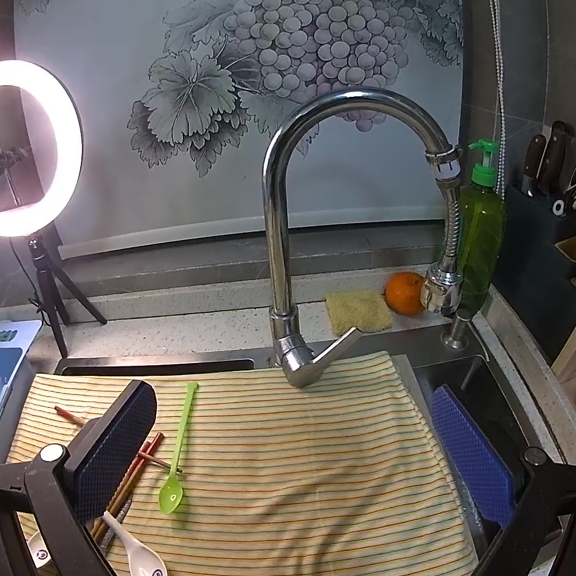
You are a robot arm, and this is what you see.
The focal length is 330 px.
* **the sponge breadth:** 3.7 inches
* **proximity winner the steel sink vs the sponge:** The steel sink
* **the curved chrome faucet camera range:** 12.6 inches
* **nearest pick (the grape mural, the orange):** The grape mural
